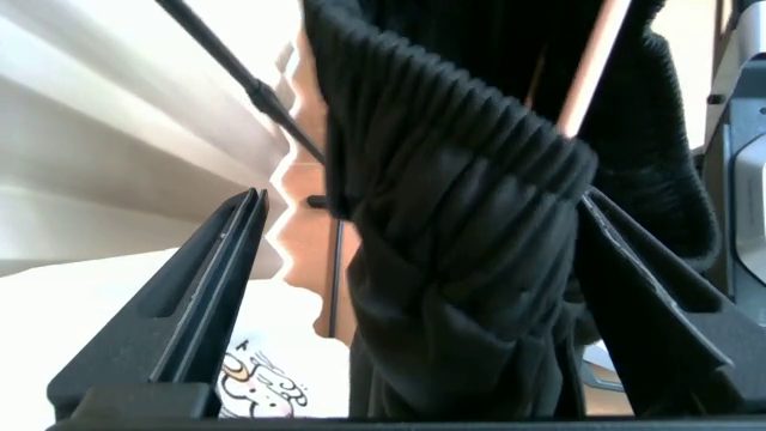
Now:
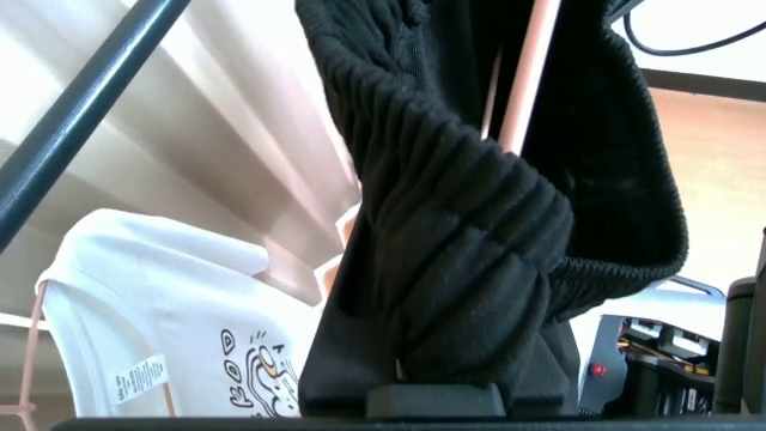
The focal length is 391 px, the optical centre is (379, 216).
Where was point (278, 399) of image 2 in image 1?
[257, 403]
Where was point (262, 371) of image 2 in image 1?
[229, 379]
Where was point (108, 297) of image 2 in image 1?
out of view
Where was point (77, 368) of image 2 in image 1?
out of view
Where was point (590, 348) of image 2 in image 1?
hidden
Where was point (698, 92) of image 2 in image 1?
out of view
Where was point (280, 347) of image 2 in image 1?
[245, 344]
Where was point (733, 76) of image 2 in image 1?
out of view
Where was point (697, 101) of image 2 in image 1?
out of view
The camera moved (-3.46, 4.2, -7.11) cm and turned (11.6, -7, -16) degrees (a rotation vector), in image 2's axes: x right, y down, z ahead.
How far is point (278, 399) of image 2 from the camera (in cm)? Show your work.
In image 1: (257, 403)
Lens distortion: small
Corrected for the turn = (257, 403) rotated by (-11.6, 7, 16) degrees = (235, 461)
Shift in y = 461 - 399 = 62 px
Pixels from centre = 461 - 216 = 245 px
Depth = (focal length * move down - pixels from centre * move ahead) / shift = (391 * 4.2 - 245 * (-7.11)) / 62 = (1642.2 - (-1741.95)) / 62 = 3384.15 / 62 = 54.6 cm
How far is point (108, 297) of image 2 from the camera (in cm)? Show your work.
In image 1: out of view, so can't triangulate
Depth by eye: about 34.8 cm
